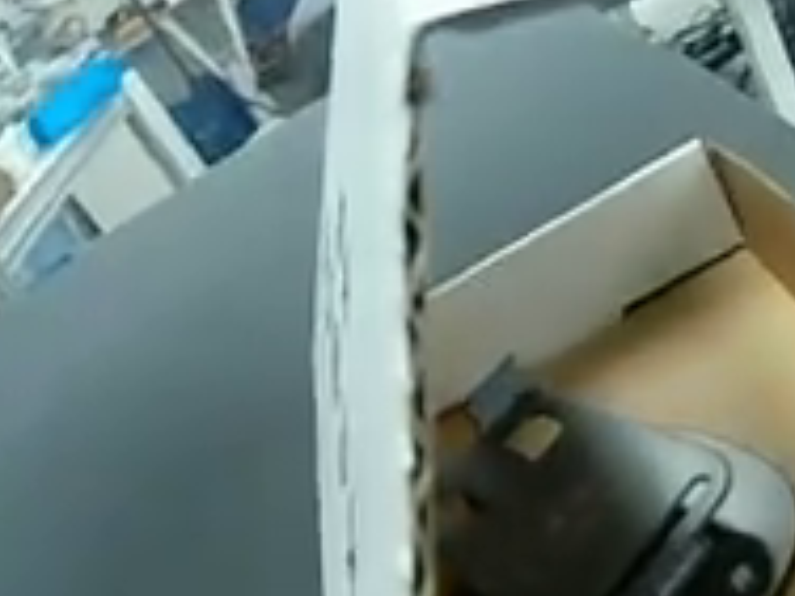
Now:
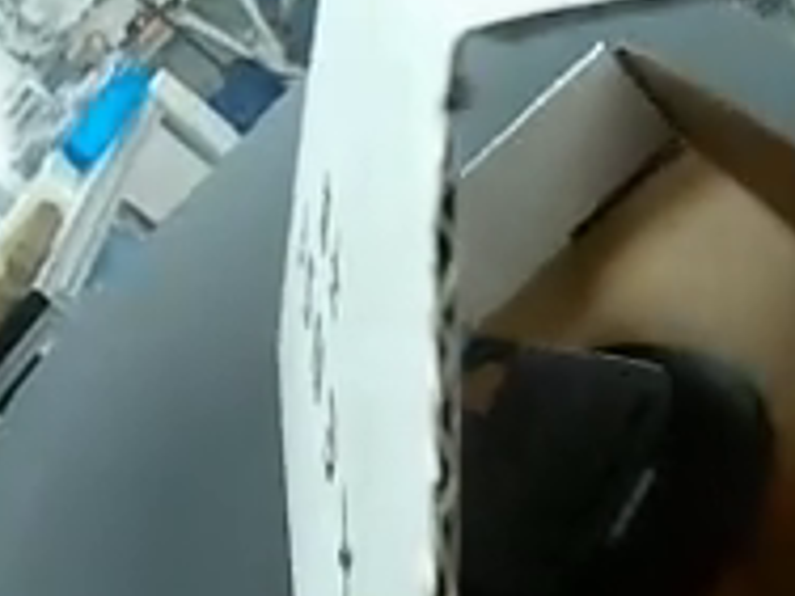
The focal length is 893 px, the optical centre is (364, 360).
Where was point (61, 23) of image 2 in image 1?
out of view
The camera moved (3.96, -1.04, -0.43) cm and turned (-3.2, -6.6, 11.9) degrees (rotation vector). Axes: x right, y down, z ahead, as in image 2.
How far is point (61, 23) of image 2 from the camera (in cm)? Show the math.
In image 1: out of view, so can't triangulate
Estimated depth ≈ 453.1 cm
